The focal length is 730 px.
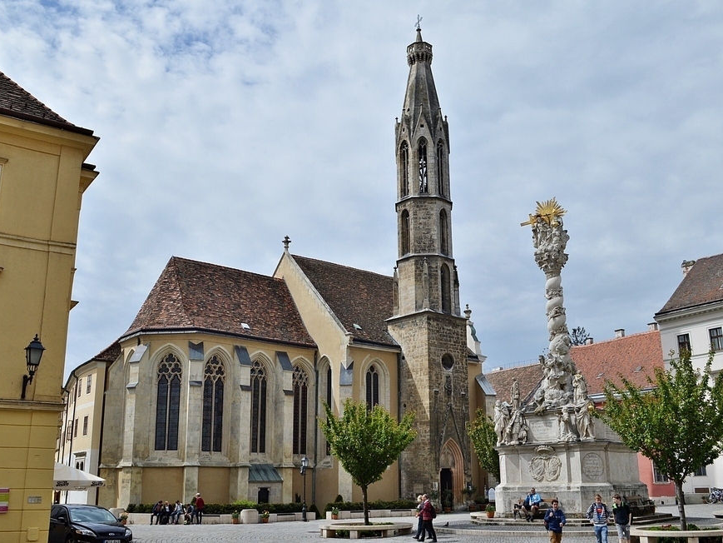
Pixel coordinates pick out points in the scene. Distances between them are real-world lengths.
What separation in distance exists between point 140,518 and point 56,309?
20.5 m

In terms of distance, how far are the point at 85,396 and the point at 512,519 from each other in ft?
80.8

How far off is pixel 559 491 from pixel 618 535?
5511mm

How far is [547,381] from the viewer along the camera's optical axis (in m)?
24.3

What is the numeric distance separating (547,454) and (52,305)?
51.2 feet

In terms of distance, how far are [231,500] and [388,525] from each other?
44.7 ft

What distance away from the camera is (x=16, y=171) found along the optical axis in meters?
14.7

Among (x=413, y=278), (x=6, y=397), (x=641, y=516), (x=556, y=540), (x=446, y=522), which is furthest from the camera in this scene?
(x=413, y=278)

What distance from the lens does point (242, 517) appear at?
105ft

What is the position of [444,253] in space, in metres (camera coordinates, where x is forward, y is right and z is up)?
(41.53, 4.69, 1.01)

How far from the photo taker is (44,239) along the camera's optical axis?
14.6 meters

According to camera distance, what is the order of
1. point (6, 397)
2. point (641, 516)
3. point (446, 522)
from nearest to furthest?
1. point (6, 397)
2. point (641, 516)
3. point (446, 522)

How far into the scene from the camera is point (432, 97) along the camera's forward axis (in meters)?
44.1

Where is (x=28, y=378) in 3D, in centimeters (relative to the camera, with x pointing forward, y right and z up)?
(1355, -617, -198)

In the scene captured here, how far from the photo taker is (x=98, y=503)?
1341 inches

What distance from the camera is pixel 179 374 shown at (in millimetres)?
35606

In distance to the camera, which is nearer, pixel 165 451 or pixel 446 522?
pixel 446 522

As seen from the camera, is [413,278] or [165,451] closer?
[165,451]

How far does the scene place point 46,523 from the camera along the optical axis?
43.8 ft

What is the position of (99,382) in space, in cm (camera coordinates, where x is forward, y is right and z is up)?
(3652, -1308, -555)

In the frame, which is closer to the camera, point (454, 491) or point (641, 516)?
point (641, 516)

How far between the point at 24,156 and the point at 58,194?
99 centimetres

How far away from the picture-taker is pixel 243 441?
35.6 meters
